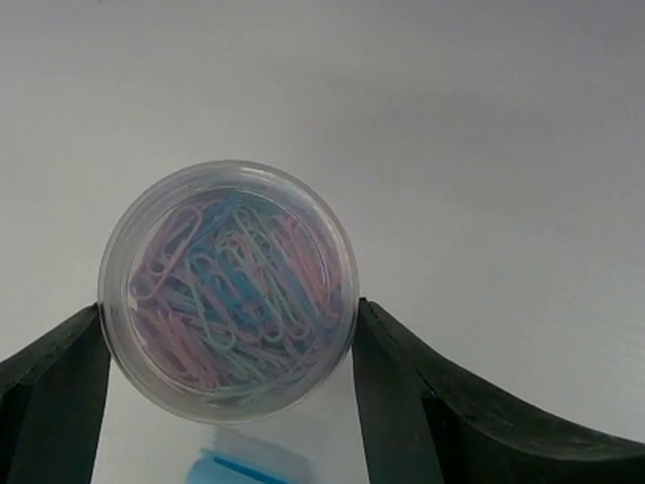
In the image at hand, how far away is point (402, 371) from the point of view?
0.343ft

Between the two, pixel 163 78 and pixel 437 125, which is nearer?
pixel 437 125

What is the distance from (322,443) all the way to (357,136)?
11.4cm

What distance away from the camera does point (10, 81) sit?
0.340 metres

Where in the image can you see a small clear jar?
(227, 286)

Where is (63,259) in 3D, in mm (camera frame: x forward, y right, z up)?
(282, -121, -8)

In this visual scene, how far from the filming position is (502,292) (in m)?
0.206

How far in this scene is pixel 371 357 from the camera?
0.130 metres

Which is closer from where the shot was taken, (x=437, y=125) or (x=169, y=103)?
(x=437, y=125)

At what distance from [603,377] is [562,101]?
0.299 feet

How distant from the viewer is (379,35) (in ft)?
0.833

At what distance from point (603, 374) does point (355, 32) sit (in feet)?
0.519

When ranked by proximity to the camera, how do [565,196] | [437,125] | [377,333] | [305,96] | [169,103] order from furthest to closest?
[169,103]
[305,96]
[437,125]
[565,196]
[377,333]

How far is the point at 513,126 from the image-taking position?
0.221m

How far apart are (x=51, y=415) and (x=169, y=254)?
47mm

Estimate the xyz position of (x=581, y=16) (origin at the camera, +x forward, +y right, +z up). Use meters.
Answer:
(0.225, 0.089, 0.078)

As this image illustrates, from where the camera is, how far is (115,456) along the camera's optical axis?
239 mm

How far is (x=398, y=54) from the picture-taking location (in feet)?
0.814
